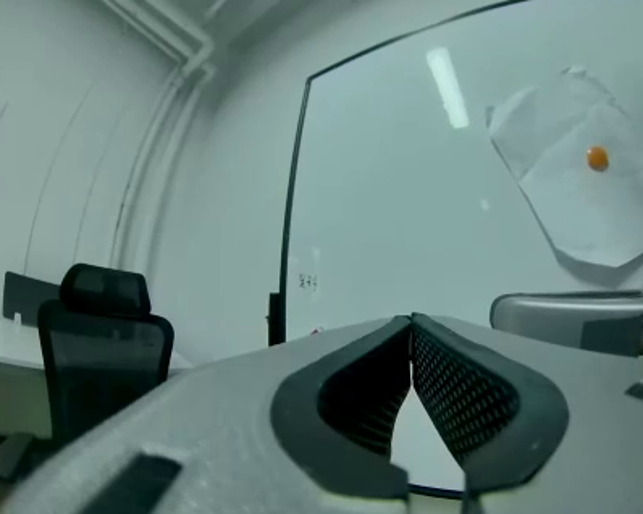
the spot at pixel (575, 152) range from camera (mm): 185
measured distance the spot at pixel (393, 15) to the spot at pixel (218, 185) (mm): 1384
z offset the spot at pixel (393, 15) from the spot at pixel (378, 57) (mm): 362
